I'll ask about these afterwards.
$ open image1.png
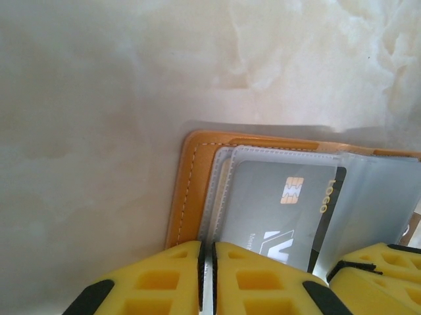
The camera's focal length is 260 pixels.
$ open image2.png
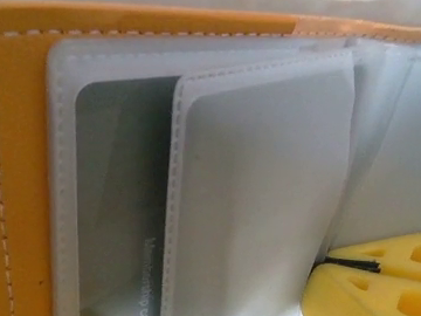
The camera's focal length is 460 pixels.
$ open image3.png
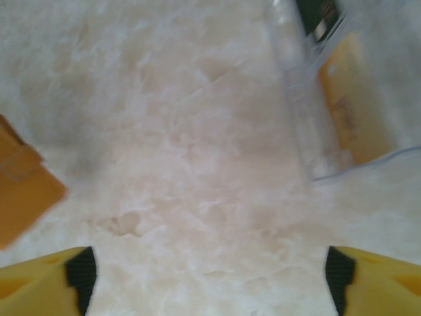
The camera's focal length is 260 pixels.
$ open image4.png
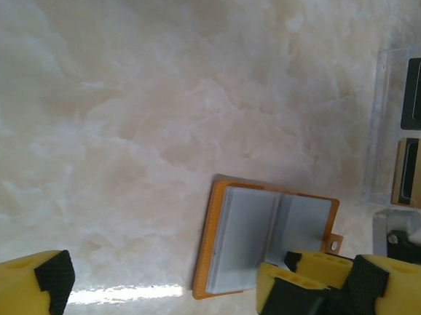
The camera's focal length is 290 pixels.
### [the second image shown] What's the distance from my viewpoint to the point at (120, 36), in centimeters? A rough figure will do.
7cm.

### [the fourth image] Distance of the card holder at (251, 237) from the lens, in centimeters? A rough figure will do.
26cm.

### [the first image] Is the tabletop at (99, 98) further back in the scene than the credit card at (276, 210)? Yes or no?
No.

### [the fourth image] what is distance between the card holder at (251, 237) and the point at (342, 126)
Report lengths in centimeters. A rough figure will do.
18cm.

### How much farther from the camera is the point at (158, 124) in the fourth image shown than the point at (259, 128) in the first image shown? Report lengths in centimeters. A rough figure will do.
12cm.

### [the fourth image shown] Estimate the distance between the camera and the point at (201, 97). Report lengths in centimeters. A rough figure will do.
23cm.

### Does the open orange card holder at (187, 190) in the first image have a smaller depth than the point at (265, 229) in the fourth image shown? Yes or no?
Yes.

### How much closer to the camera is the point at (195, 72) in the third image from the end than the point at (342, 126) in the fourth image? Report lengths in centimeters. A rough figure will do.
26cm.

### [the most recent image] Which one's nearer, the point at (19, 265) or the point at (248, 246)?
The point at (19, 265).

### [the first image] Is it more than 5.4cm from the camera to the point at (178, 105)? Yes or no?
Yes.

